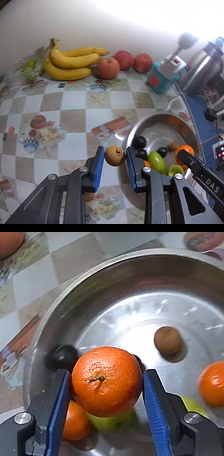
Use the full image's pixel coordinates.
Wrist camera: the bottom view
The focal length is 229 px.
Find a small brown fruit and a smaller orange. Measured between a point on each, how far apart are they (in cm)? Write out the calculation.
Small brown fruit: at (167, 340), depth ≈ 18.4 cm
Smaller orange: at (75, 420), depth ≈ 17.3 cm
Gap across the image ≈ 10.0 cm
Depth gap = 18.4 − 17.3 = 1.1 cm
Straight-line distance = √(gap across the image² + depth gap²) = √(10.0² + 1.1²) = 10.1 cm
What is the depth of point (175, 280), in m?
0.21
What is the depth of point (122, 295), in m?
0.23
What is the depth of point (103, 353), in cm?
12.2
